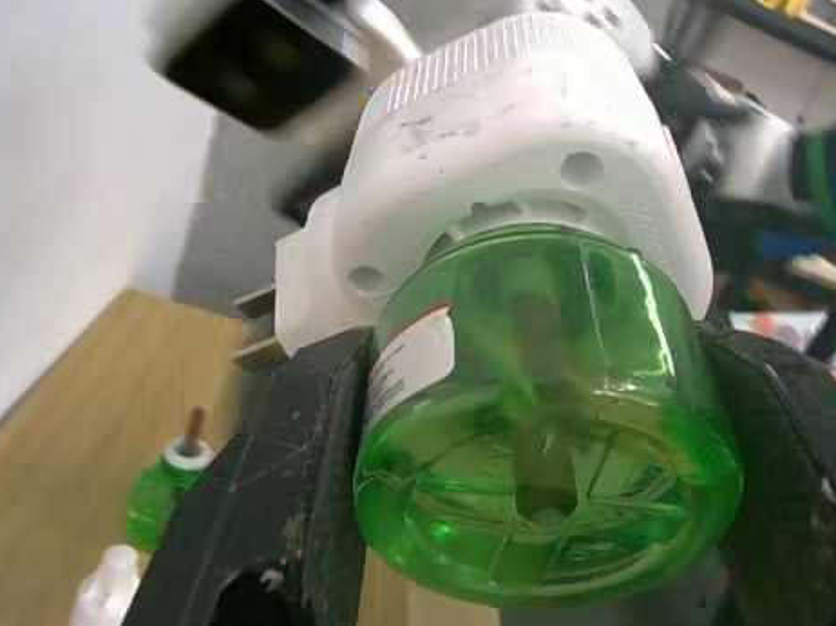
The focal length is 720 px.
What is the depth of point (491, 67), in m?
0.105
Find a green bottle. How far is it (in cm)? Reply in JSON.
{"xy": [547, 417], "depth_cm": 6.9}
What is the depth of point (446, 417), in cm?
6.8
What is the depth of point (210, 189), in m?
0.666
